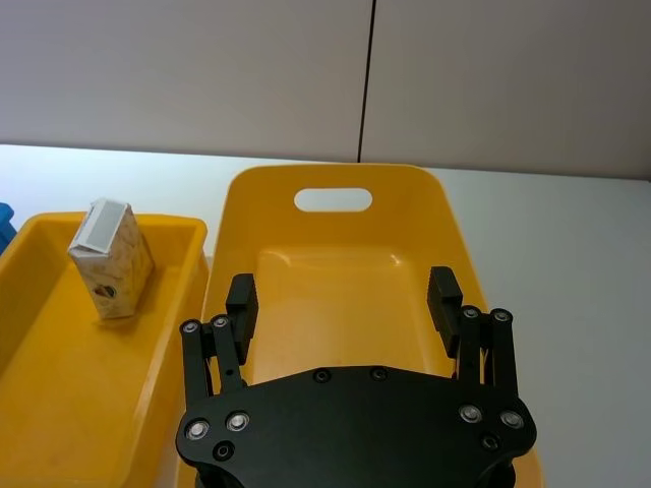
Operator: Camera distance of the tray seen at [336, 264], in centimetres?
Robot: 45.8 centimetres
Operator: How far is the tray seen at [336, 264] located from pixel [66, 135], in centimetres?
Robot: 45.0 centimetres
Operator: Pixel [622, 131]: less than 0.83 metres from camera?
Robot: yes
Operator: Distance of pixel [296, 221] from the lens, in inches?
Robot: 17.3 inches
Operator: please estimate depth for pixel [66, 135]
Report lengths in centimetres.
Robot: 58.1 centimetres
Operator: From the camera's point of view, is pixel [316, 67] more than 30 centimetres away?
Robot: yes
